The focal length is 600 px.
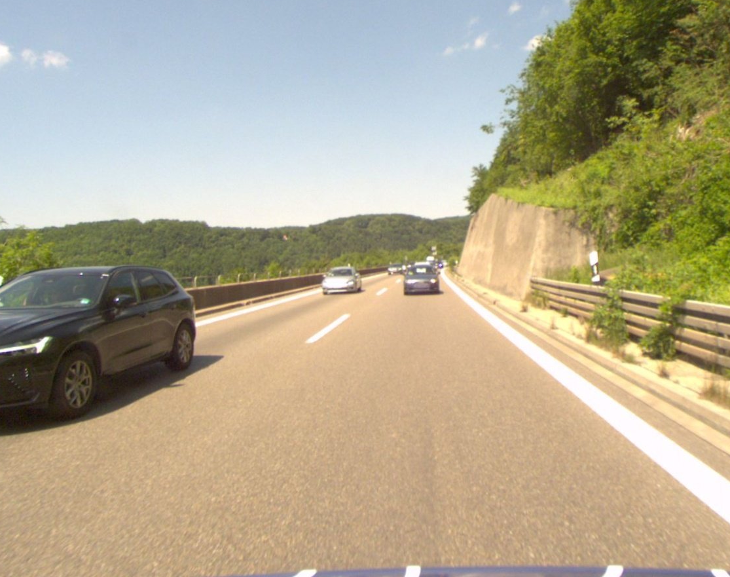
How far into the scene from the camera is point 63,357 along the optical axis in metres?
6.33

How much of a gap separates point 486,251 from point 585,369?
26031mm

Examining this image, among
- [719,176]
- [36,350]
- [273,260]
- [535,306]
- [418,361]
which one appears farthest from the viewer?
[273,260]

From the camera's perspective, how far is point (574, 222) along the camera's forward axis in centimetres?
1793

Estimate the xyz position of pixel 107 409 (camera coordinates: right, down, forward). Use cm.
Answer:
(-308, 147, 760)

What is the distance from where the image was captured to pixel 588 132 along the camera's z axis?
113 ft

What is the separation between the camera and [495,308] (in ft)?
64.3

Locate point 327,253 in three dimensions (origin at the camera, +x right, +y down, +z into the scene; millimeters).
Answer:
(-4279, -4413, 75736)

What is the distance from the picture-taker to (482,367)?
363 inches

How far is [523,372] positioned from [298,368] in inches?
142

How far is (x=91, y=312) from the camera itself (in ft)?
27.2

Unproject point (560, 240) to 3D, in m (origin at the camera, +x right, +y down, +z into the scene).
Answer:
(6.17, -1.51, 18.07)

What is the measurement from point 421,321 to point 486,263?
17285mm

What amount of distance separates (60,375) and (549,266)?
14755 millimetres

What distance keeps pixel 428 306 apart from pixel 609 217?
7.21 m

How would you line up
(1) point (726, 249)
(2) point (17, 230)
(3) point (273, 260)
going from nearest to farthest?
1. (1) point (726, 249)
2. (2) point (17, 230)
3. (3) point (273, 260)

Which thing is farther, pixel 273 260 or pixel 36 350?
pixel 273 260

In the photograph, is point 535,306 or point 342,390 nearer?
point 342,390

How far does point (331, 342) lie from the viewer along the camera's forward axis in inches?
503

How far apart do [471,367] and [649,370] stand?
102 inches

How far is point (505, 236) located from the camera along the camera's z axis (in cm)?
2666

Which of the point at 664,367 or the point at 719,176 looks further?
the point at 719,176

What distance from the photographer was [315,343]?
12783 millimetres
